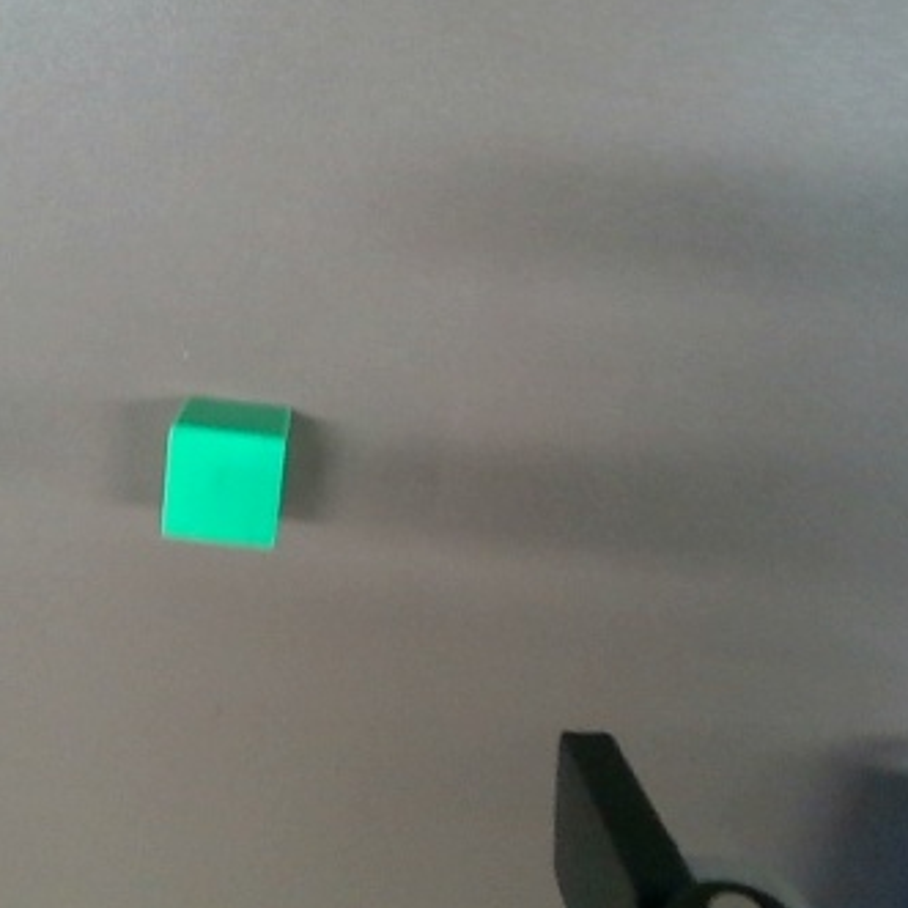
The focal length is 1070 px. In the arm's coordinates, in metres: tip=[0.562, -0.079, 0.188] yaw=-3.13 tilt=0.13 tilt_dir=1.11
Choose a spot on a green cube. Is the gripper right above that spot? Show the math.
Green cube: at (229, 475)
Spot straight below the gripper: (315, 469)
Error right in the picture: about -0.024 m
Error up in the picture: about 0.006 m
Picture right, in the arm's axes = (cos(yaw), sin(yaw)) = (cos(-3.13), sin(-3.13)) = (-1.000, -0.012)
Picture up, in the arm's axes = (-sin(yaw), cos(yaw)) = (0.012, -1.000)
Move = error right * picture right + error up * picture up = -0.024 * (-1.000, -0.012) + 0.006 * (0.012, -1.000) = (0.024, -0.006) m
Goal = tip + move = (0.562, -0.079) + (0.024, -0.006) = (0.586, -0.085) m
Length of the move = sqrt(0.024^2 + (-0.006)^2) = 0.025 m
Lined up (within 0.02 m)? 0.025 >= 0.02, so no
